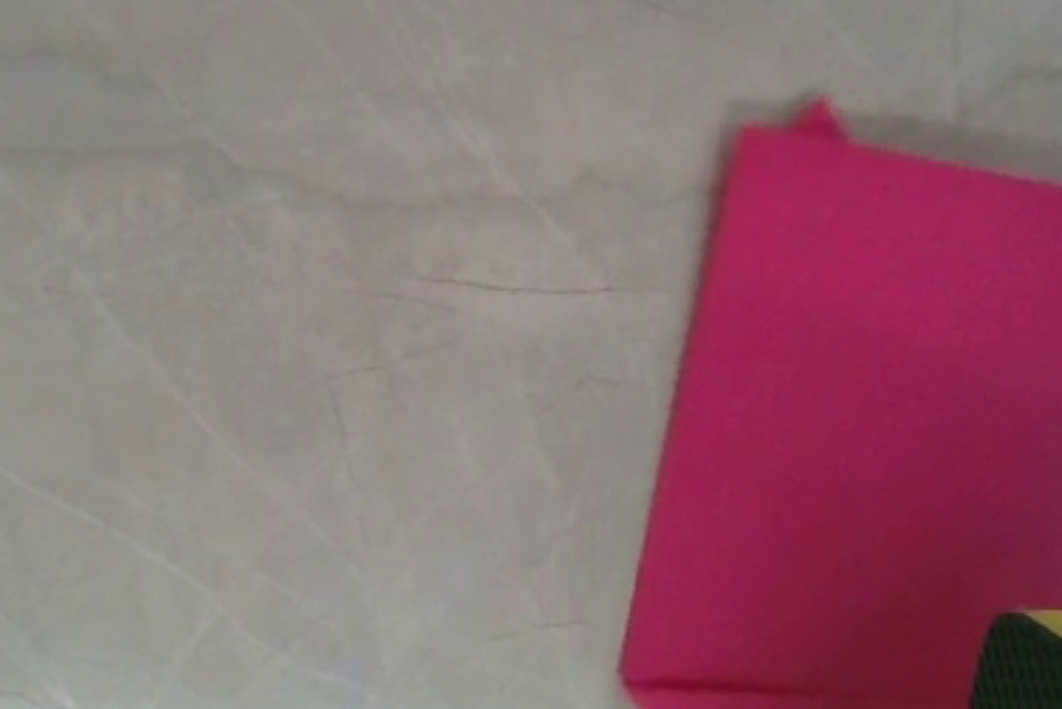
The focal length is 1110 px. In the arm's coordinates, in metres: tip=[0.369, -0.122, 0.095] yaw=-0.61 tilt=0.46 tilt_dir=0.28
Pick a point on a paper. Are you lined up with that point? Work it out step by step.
Paper: at (925, 334)
Where the gripper would land: (266, 443)
Gap right in the picture ≈ 0.116 m
Gap up in the picture ≈ 0.010 m
Picture right, in the arm's axes = (cos(yaw), sin(yaw)) = (cos(-0.61), sin(-0.61)) = (0.820, -0.573)
Picture up, in the arm's axes = (-sin(yaw), cos(yaw)) = (0.573, 0.820)
Move = gap right * picture right + gap up * picture up = 0.116 * (0.820, -0.573) + 0.010 * (0.573, 0.820) = (0.101, -0.058) m
Target = tip + move = (0.369, -0.122) + (0.101, -0.058) = (0.470, -0.180) m
Distance to move = sqrt(0.101^2 + (-0.058)^2) = 0.116 m
Lined up (within 0.02 m)? 0.116 >= 0.02, so no
